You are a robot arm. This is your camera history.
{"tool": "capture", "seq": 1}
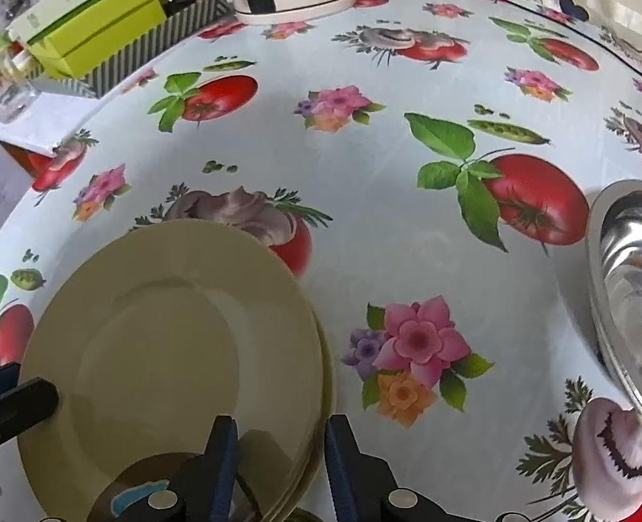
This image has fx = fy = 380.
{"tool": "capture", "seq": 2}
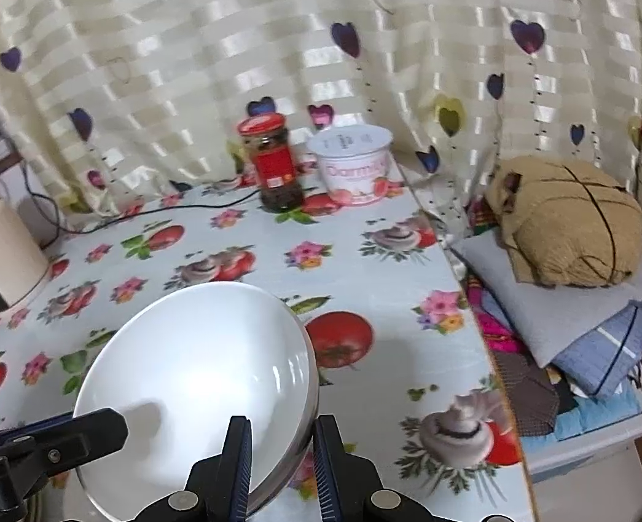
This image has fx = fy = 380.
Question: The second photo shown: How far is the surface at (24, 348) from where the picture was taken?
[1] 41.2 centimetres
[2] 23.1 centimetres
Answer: [1]

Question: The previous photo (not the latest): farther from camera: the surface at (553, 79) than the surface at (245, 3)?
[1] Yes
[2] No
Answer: [2]

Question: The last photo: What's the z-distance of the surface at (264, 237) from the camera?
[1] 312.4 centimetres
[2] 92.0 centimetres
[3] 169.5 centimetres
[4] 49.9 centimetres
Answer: [4]

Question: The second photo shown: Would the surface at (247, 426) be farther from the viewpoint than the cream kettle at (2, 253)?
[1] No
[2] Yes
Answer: [1]

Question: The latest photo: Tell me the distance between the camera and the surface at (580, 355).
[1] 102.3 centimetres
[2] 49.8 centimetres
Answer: [2]

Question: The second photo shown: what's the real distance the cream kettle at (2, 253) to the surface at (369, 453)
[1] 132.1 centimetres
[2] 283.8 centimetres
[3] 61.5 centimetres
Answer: [3]

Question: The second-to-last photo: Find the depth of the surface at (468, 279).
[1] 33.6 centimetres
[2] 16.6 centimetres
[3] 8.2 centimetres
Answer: [2]

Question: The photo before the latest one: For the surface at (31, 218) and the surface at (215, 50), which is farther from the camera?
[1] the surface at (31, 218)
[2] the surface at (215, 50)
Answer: [2]

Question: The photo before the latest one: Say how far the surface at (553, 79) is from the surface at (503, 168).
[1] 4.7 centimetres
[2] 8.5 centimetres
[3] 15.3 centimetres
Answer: [3]

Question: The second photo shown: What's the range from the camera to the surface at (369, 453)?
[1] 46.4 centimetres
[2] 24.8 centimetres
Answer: [2]

